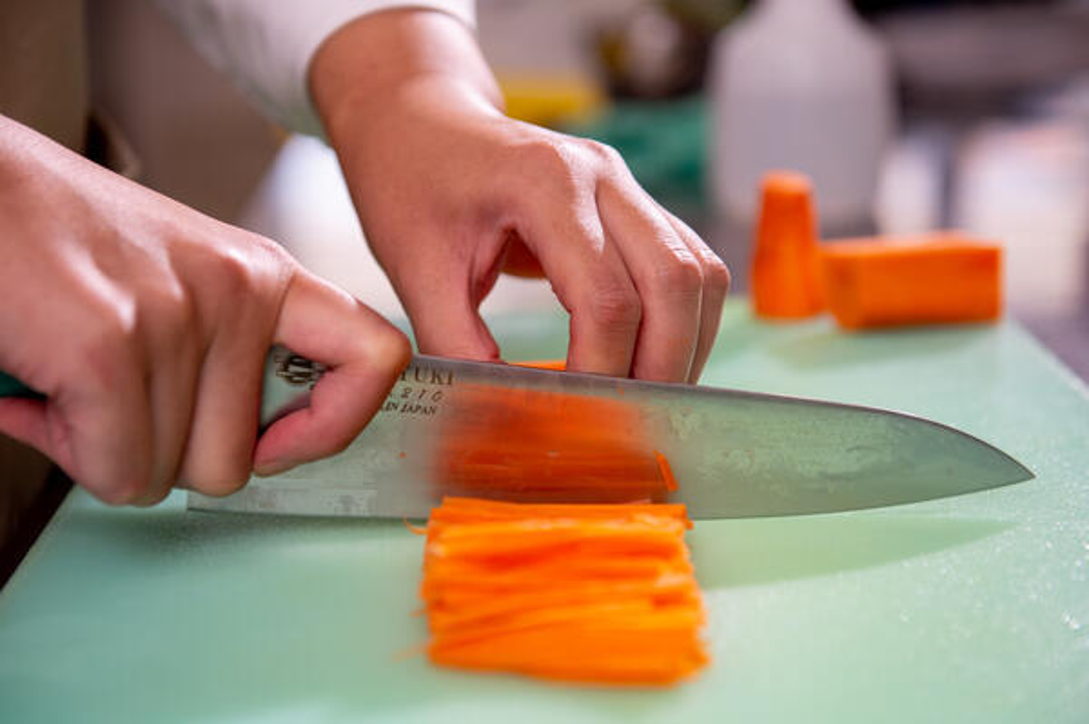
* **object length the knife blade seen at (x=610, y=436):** 205 mm
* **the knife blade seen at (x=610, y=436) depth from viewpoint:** 418 mm
